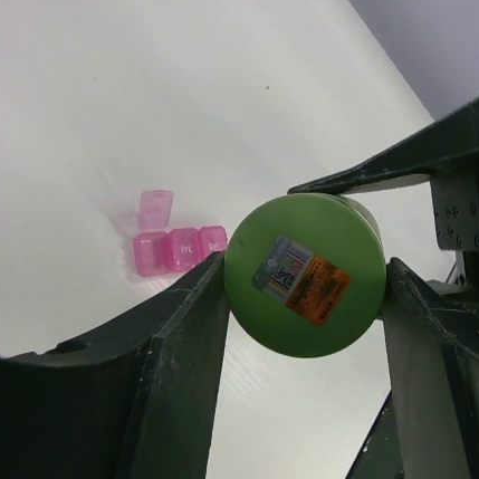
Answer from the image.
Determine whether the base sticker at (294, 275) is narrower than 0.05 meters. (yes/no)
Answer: yes
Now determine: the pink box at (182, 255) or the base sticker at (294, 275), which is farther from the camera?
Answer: the pink box
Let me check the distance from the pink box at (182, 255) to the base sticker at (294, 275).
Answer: ~29.1 centimeters
